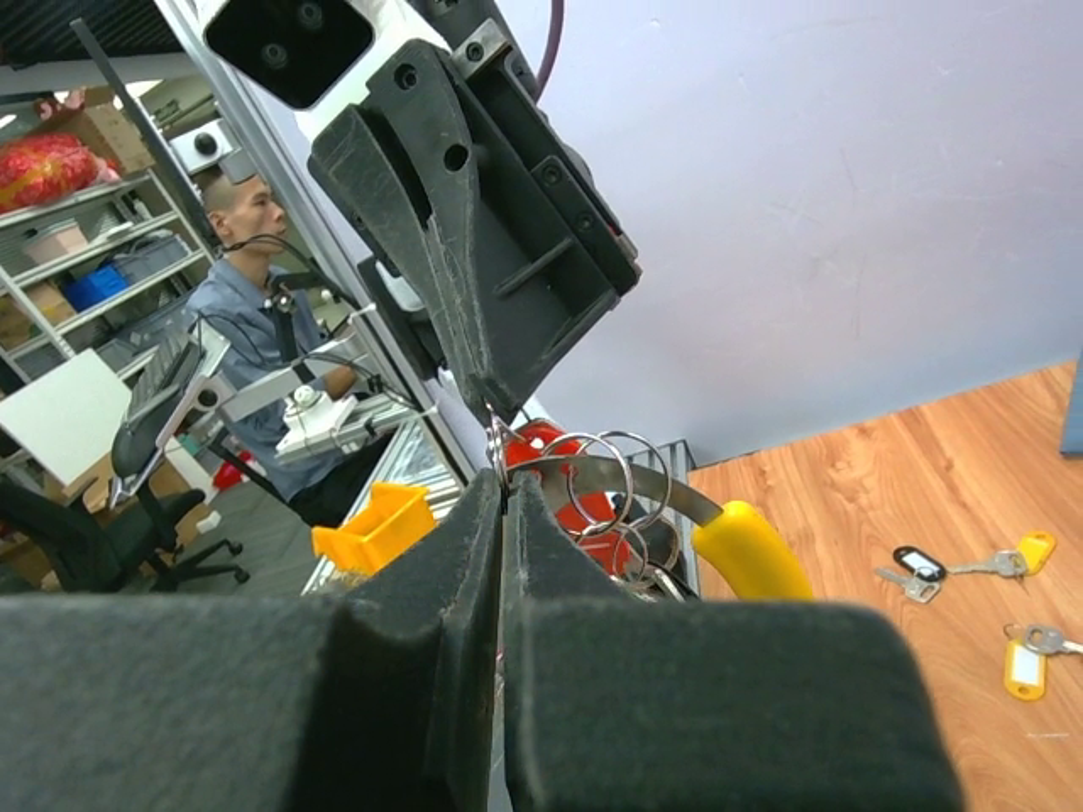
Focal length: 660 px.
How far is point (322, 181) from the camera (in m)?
0.219
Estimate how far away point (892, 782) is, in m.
0.028
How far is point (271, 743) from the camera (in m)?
0.029
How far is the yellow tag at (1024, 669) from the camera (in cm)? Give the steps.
Physical size ≈ 3.7 cm
Opposite edges: (1024, 647), (1024, 699)
Size in pixels = 699 − 647 = 52 px
Distance = focal length × physical size ÷ size in pixels = 660 × 3.7 ÷ 52 = 47.0 cm
